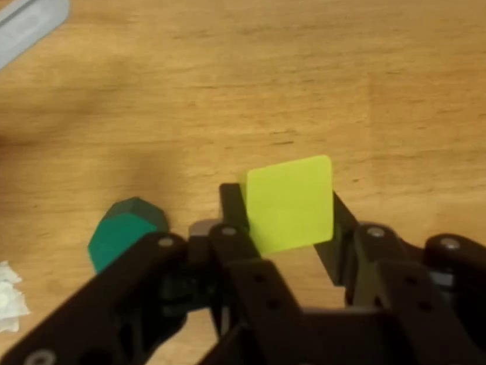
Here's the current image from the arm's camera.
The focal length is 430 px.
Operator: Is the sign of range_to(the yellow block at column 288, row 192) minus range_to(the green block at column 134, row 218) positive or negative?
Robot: Negative
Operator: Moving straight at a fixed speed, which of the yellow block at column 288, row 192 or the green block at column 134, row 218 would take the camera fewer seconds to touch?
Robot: The yellow block
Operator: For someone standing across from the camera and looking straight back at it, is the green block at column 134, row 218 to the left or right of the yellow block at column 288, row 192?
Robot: Right
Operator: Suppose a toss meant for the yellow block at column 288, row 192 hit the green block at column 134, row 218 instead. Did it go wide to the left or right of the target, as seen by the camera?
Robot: Left
